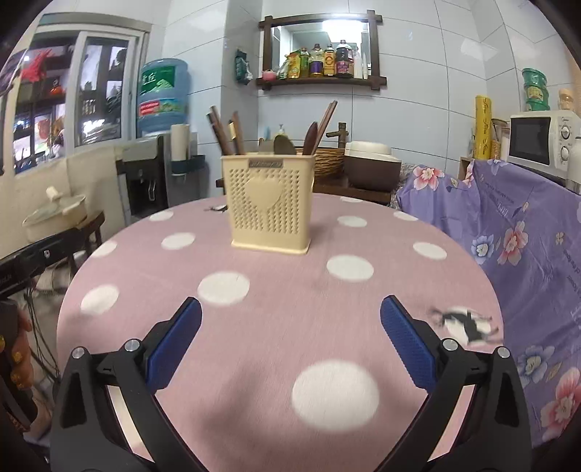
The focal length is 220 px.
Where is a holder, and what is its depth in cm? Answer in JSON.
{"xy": [268, 204], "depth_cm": 33.4}
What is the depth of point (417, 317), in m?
0.22
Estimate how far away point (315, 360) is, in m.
0.18
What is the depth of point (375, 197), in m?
0.82
